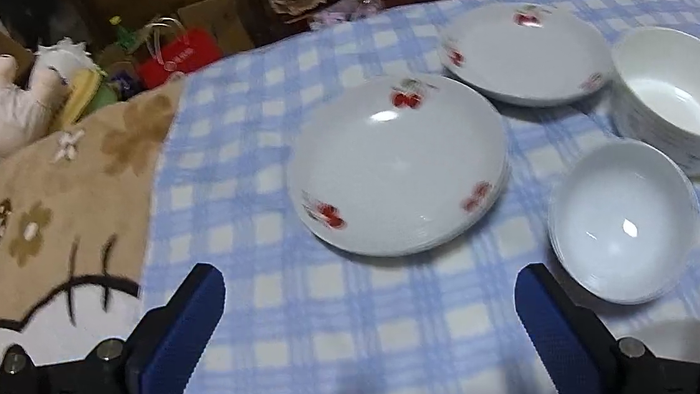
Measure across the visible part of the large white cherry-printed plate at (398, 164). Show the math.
True size ~ 18.7 cm
Edges: (289, 165), (506, 165)
Size in the image = 506 - 289 = 217 px
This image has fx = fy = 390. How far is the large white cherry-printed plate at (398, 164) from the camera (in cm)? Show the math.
Depth = focal length * true size / size in the image = 390 * 18.7 / 217 = 33.6 cm
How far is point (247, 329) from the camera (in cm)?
27.2
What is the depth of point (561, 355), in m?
0.078
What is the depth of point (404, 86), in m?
0.375
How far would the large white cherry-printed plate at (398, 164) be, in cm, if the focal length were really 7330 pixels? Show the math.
Depth = focal length * true size / size in the image = 7330 * 18.7 / 217 = 631.7 cm
